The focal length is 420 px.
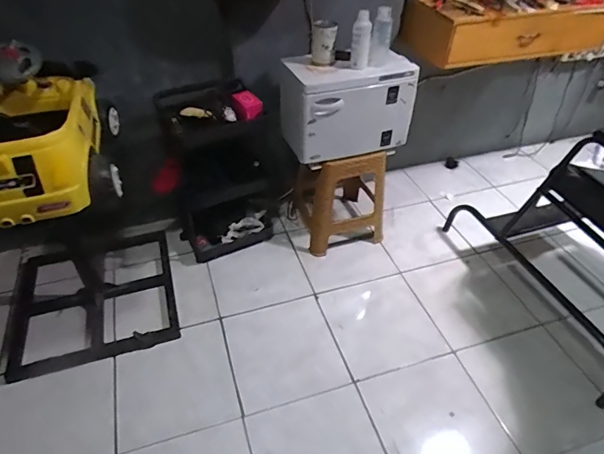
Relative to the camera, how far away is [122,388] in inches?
55.86

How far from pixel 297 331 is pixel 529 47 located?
59.26 inches

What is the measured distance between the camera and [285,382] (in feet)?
4.784

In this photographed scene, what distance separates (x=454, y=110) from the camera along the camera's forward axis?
2.319 metres

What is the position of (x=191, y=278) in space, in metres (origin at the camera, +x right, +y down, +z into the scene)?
(-0.479, 0.219, 1.787)

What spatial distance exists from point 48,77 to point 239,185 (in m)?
0.801

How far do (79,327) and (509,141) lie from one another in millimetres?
2524

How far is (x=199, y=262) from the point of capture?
73.14 inches

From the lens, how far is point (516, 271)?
1881 mm

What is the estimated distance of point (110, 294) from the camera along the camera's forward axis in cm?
164.3

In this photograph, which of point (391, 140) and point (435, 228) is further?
point (435, 228)

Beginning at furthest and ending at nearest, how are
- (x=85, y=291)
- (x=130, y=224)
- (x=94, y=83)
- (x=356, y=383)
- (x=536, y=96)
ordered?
1. (x=536, y=96)
2. (x=130, y=224)
3. (x=85, y=291)
4. (x=356, y=383)
5. (x=94, y=83)

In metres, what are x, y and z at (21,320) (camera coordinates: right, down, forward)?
(-1.072, 0.358, 1.561)

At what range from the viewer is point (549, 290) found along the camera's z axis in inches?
70.51

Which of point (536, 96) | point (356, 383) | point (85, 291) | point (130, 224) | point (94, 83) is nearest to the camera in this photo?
point (94, 83)

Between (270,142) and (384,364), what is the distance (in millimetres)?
968

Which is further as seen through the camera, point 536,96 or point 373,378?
point 536,96

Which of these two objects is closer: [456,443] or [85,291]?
[456,443]

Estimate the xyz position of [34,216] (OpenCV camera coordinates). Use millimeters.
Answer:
(-669, -27, 1017)

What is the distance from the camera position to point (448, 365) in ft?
5.071

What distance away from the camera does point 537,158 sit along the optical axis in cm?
254.7

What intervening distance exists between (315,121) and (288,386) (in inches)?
37.41

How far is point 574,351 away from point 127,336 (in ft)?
5.553
